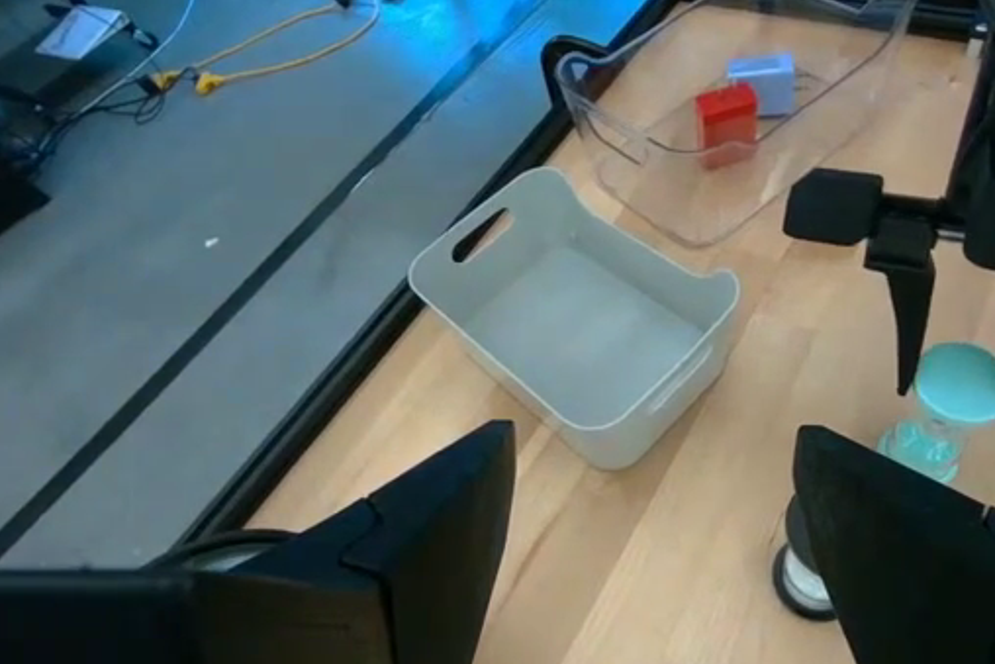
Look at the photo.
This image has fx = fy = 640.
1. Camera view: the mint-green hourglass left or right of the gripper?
Right, as far as I can tell.
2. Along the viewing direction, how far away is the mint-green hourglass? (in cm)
30.6cm.
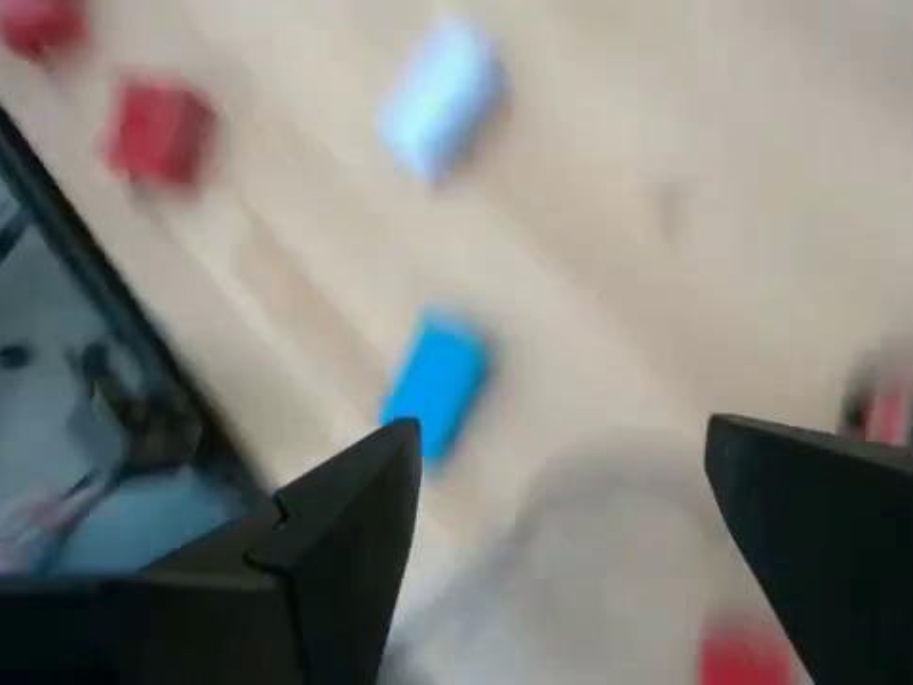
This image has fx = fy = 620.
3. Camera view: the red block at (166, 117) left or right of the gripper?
Left, as far as I can tell.
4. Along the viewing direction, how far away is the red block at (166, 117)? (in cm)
34.2cm.
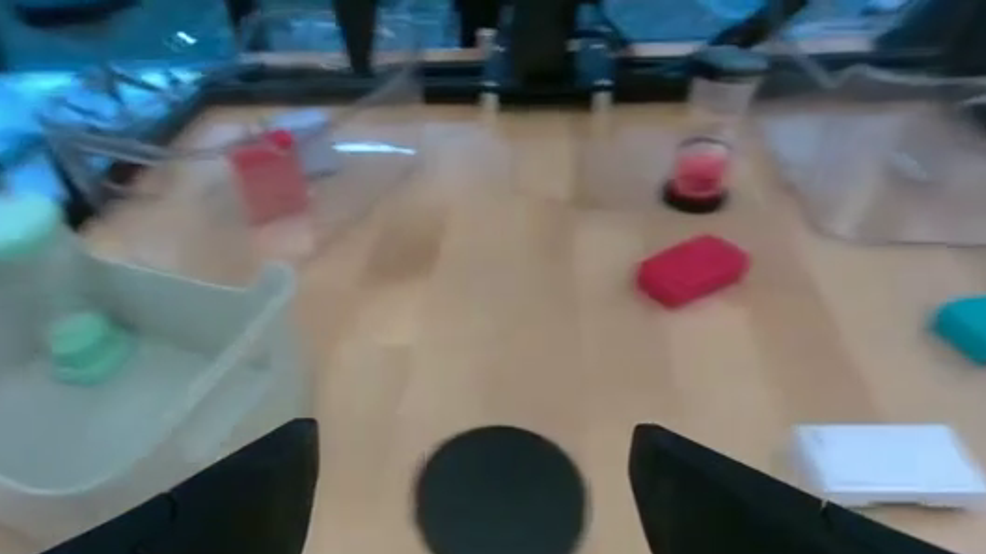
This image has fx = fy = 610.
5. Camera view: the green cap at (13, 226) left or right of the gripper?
Left, as far as I can tell.
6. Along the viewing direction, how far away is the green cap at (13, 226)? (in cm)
28.2cm.
